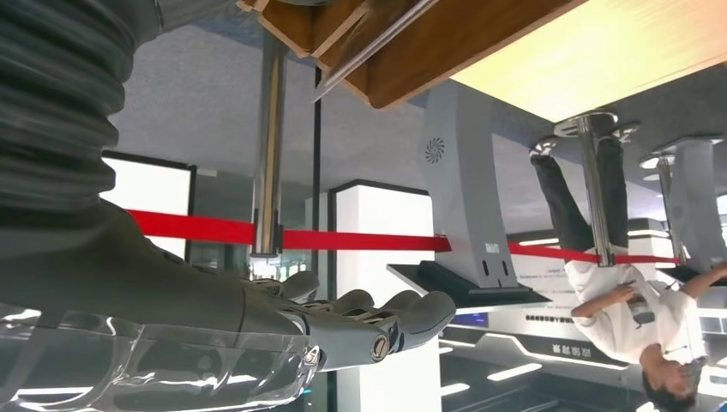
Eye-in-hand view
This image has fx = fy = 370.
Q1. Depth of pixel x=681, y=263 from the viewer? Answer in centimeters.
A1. 265.3 cm

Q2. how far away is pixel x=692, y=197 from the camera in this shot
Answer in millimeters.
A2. 2546 mm

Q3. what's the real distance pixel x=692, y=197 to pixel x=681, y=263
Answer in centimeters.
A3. 48.8 cm

